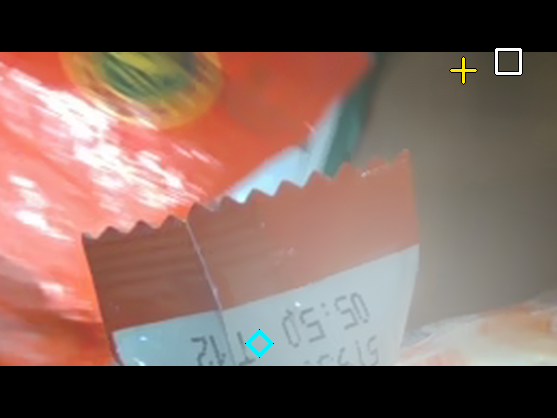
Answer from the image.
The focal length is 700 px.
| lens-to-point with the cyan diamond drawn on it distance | 2.8 inches |
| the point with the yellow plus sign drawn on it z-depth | 7.1 inches |
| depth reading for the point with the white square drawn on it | 7.0 inches |
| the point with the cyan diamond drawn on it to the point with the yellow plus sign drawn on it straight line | 5.0 inches |
